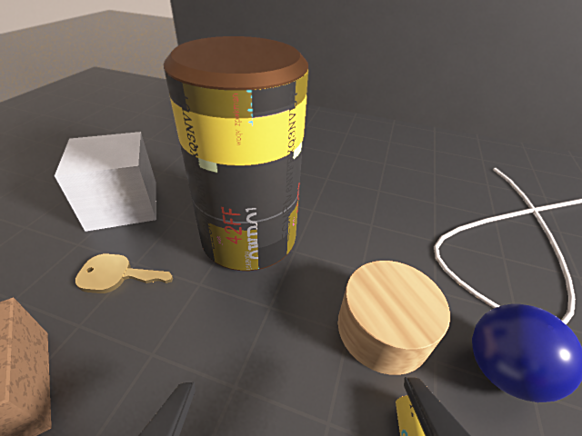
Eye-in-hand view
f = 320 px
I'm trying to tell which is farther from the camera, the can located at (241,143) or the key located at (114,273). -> the key
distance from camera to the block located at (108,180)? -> 20.6 centimetres
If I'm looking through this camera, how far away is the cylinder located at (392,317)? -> 15.3 centimetres
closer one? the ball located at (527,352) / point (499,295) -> the ball located at (527,352)
